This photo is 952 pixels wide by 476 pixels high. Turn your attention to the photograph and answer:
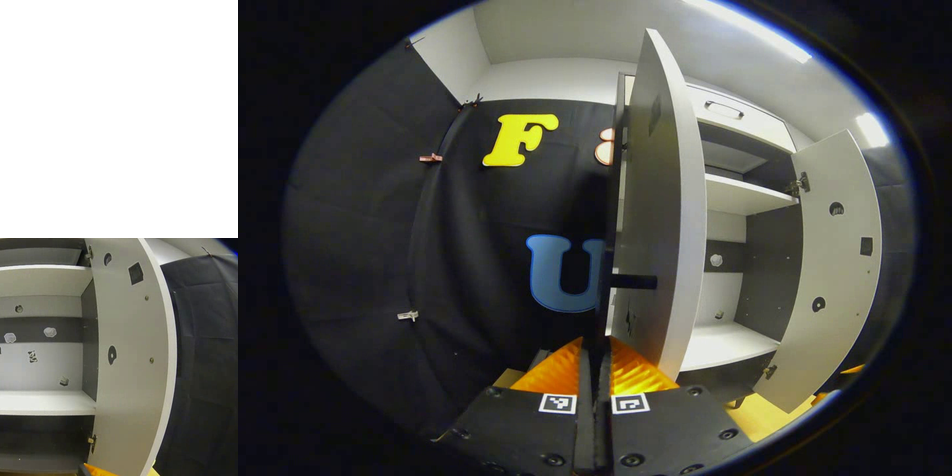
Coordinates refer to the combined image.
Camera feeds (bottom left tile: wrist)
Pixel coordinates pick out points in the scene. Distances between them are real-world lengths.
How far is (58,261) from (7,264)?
0.723ft

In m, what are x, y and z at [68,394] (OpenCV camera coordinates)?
(-0.184, 0.155, 0.622)

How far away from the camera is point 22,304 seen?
0.64 m

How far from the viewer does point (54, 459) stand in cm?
45.1

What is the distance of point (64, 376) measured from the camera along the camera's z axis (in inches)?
27.86

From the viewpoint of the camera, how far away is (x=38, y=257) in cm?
58.5

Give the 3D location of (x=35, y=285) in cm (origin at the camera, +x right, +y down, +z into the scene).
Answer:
(-26.1, -30.6, 55.0)

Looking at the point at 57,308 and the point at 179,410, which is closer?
the point at 57,308

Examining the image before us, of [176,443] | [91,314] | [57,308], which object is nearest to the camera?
[91,314]

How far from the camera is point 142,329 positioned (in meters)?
0.28

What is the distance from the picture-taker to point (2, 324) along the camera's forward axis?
0.60m

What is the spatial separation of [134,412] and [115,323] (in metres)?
0.20

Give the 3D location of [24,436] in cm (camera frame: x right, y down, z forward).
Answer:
(-35.1, 36.1, 56.0)

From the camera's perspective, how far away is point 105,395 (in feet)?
1.35

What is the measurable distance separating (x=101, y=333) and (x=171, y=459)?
3.082ft

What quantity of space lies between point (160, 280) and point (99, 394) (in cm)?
33.8

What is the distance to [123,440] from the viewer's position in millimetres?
295

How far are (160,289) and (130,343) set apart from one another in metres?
0.13

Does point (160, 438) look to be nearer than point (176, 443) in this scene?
Yes

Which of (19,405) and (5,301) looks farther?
(5,301)

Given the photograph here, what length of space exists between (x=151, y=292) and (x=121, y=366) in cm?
16.8

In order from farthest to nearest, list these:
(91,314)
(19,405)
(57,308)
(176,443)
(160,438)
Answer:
(176,443) → (57,308) → (91,314) → (19,405) → (160,438)

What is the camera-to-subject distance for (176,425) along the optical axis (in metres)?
0.96
